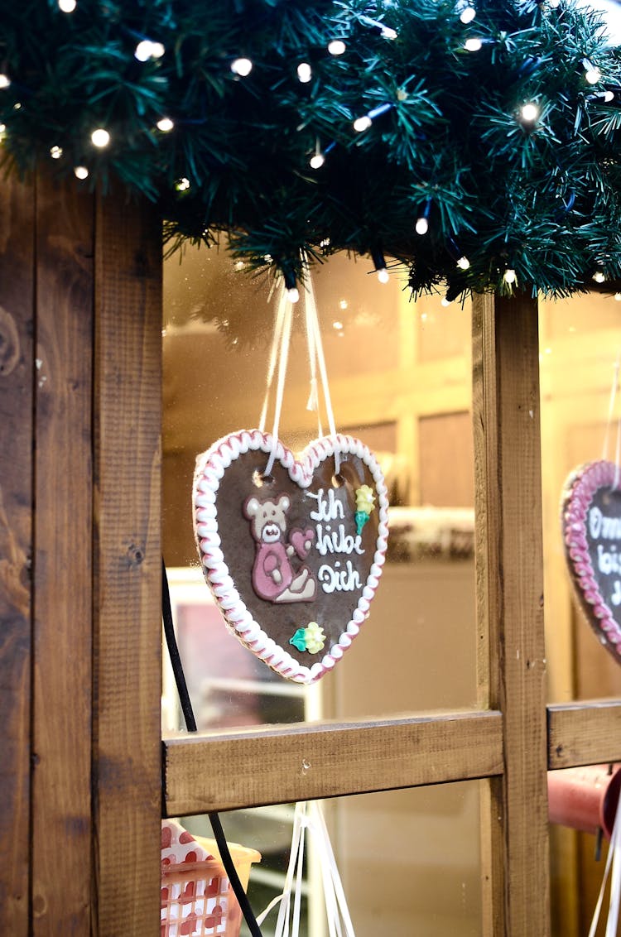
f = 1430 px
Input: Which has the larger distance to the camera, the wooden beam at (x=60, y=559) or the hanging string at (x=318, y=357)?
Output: The hanging string
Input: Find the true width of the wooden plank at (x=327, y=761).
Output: 5.3 cm
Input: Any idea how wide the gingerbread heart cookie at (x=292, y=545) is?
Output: 19.2 cm
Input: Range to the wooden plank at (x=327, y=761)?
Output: 108.3 cm
